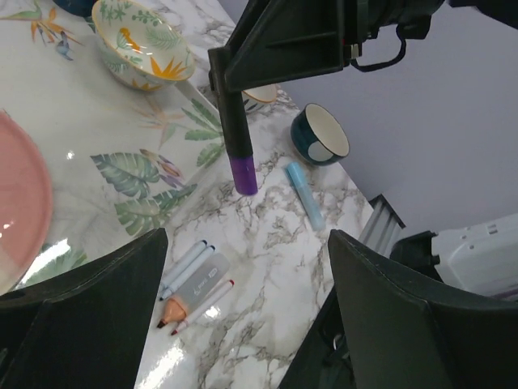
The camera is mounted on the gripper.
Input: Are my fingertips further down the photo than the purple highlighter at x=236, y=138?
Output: yes
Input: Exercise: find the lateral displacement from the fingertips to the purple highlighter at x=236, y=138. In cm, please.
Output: left 1 centimeter
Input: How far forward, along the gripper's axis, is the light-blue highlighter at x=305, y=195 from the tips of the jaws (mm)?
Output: 248 millimeters
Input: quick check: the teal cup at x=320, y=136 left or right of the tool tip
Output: right
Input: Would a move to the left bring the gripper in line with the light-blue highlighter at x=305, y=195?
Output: no
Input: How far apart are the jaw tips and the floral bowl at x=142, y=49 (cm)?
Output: 37 centimeters
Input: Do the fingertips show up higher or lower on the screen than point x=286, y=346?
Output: higher
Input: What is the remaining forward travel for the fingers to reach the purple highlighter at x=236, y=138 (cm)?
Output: 9 centimeters
